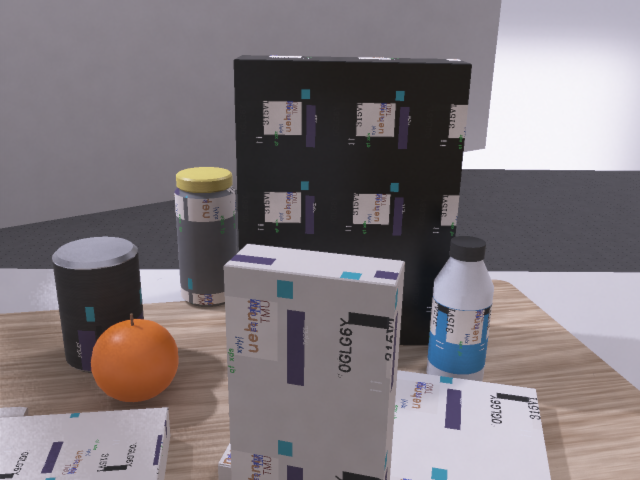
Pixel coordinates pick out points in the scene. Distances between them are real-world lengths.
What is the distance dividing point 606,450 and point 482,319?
137 millimetres

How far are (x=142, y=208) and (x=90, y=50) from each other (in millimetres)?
970

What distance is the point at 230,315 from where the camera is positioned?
34.1 cm

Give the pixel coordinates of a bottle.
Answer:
(461, 312)

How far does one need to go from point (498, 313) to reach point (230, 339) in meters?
0.44

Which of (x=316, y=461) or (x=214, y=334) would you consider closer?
(x=316, y=461)

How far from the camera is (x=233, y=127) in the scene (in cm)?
421.4

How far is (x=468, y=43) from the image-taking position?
17.517 ft

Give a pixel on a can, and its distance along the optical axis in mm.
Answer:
(95, 292), 545 mm

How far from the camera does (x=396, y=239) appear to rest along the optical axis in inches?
23.43

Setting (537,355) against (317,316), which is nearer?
(317,316)

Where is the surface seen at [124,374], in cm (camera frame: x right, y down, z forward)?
(-15.6, 10.8, 50.1)

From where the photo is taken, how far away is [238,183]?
57.7 centimetres

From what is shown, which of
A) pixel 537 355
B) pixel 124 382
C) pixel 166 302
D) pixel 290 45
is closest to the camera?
pixel 124 382

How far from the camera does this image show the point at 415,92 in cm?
54.8

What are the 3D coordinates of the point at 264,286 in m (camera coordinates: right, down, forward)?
(-0.029, 0.024, 0.329)

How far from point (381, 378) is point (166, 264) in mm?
2838

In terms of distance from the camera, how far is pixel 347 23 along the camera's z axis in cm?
453.1

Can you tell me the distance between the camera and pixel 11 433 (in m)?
0.45
